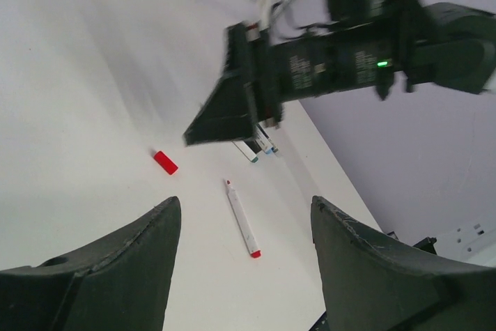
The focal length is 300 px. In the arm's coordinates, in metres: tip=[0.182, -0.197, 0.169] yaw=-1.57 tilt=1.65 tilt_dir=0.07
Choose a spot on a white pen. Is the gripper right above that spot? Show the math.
White pen: at (231, 193)
Going straight down, the gripper lands at: (107, 304)
Gap right in the picture ~ 0.114 m
Gap up in the picture ~ 0.177 m
Picture right, in the arm's axes = (cos(yaw), sin(yaw)) = (cos(-1.57), sin(-1.57)) = (0.001, -1.000)
Picture up, in the arm's axes = (-sin(yaw), cos(yaw)) = (1.000, 0.001)
Move = gap right * picture right + gap up * picture up = 0.114 * (0.001, -1.000) + 0.177 * (1.000, 0.001) = (0.177, -0.114) m
New position = tip + move = (0.182, -0.197) + (0.177, -0.114) = (0.359, -0.311) m
Distance to move = sqrt(0.177**2 + (-0.114)**2) = 0.211 m
Lined up (within 0.02 m)? 0.211 >= 0.02, so no
